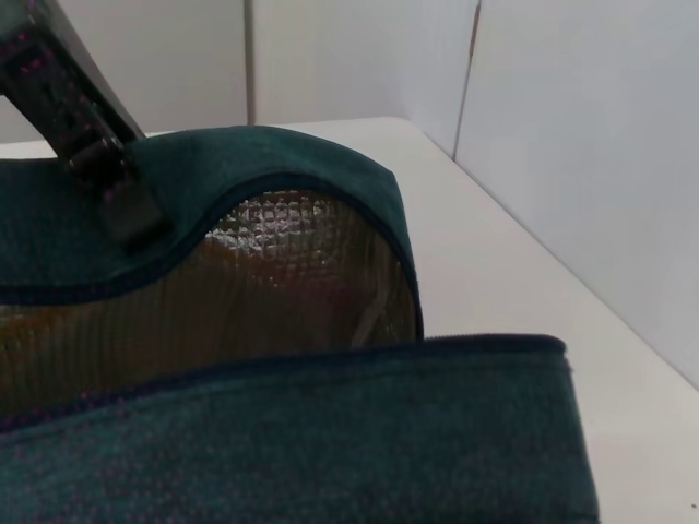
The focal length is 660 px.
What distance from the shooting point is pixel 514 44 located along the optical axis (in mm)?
535

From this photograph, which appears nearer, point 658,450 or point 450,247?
point 658,450

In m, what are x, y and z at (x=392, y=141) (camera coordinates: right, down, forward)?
(0.040, -0.136, 0.731)

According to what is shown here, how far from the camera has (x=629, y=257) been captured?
0.47 meters

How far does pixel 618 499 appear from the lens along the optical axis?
1.158 feet

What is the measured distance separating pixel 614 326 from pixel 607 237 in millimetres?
65

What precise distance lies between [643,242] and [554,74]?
0.14 metres

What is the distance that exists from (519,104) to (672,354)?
0.23m

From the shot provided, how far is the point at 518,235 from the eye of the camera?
1.865 ft

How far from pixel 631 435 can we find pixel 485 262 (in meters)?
0.19

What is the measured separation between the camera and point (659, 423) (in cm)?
39.8

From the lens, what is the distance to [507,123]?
1.870 ft

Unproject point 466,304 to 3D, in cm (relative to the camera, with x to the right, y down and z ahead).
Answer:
(8.2, 3.0, 49.1)

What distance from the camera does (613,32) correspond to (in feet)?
1.43

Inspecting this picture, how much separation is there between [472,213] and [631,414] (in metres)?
0.25

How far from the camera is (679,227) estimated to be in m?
0.42

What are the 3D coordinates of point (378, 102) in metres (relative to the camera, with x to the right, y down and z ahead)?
(0.027, -0.201, 0.822)

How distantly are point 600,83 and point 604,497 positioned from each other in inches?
10.64

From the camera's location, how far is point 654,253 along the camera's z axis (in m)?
0.44

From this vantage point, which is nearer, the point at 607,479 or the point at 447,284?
the point at 607,479

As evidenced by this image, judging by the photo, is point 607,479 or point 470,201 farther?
point 470,201
